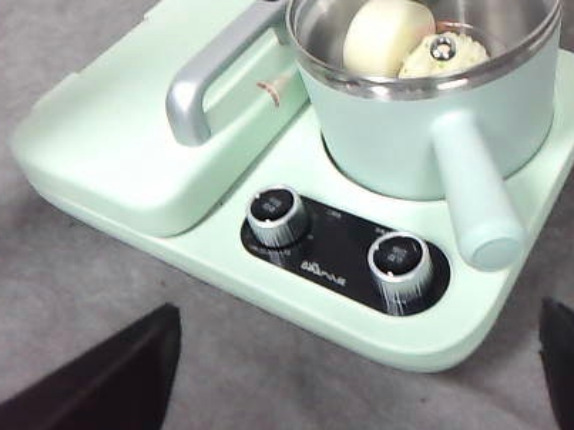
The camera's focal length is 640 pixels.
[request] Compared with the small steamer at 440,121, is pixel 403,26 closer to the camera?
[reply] no
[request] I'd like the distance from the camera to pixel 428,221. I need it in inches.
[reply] Its depth is about 14.4 in.
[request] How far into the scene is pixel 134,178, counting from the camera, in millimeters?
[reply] About 406 mm.
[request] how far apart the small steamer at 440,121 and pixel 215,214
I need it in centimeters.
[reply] Estimated: 16.0 cm.
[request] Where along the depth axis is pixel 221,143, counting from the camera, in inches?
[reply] Around 16.2 in.
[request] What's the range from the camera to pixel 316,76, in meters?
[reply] About 0.343 m from the camera.
